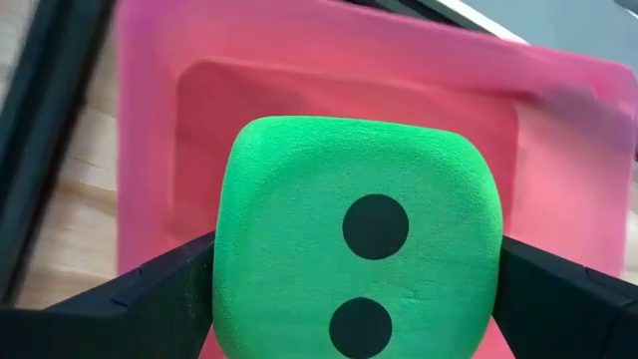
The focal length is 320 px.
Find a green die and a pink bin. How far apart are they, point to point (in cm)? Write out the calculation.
Green die: at (357, 244), depth ≈ 8.3 cm
Pink bin: at (229, 63), depth ≈ 17.3 cm
Offset in the image plane ≈ 9.9 cm
Depth offset = 17.3 - 8.3 = 9.0 cm
Straight-line distance = √(offset in the image plane² + depth offset²) = √(9.9² + 9.0²) = 13.4 cm
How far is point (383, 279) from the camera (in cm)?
8.4
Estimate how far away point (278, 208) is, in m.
0.081
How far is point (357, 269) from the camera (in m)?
0.083
